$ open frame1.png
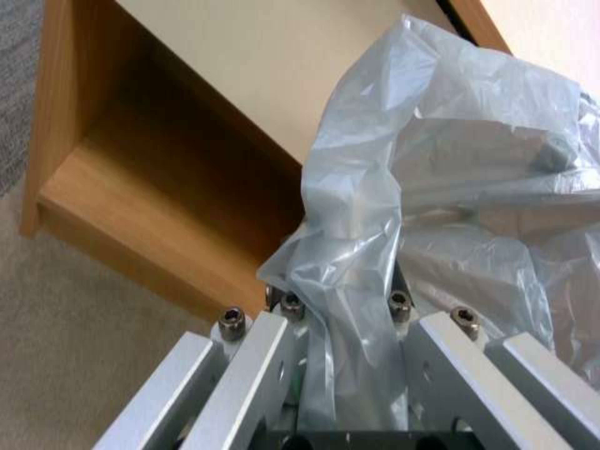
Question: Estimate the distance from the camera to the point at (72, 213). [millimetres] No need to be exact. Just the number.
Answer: 344

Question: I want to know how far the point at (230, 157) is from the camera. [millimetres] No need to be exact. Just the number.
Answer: 566

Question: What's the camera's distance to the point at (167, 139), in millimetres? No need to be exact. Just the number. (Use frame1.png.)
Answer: 482

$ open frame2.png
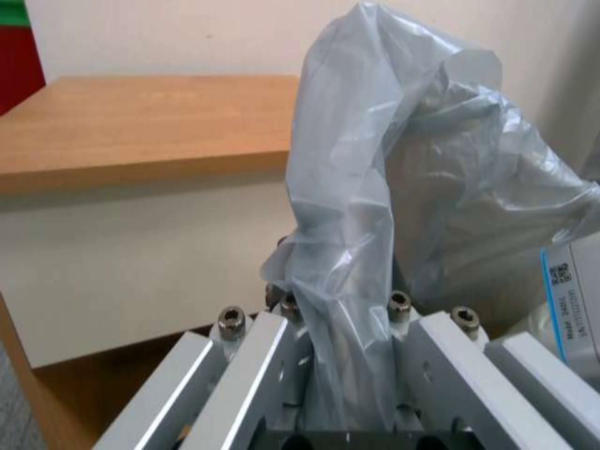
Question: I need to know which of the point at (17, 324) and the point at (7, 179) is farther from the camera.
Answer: point at (17, 324)

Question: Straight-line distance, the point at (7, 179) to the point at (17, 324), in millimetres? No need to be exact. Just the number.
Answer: 119

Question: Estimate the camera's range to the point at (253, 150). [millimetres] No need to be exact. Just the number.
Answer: 289

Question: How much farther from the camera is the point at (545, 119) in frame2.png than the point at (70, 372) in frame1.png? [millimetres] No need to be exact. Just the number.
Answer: 634

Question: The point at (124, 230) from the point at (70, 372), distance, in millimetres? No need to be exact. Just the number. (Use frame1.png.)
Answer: 131

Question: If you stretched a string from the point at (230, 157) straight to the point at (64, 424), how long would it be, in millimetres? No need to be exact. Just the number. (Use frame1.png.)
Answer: 375

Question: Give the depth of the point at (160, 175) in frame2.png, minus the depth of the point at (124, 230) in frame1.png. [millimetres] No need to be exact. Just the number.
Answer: -108

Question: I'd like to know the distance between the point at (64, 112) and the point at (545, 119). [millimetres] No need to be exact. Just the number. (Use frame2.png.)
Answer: 1239

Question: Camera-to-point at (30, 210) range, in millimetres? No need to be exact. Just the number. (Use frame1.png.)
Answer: 341

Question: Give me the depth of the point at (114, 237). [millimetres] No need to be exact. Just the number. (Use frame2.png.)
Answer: 285

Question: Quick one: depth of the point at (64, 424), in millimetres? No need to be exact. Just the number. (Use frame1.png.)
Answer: 313

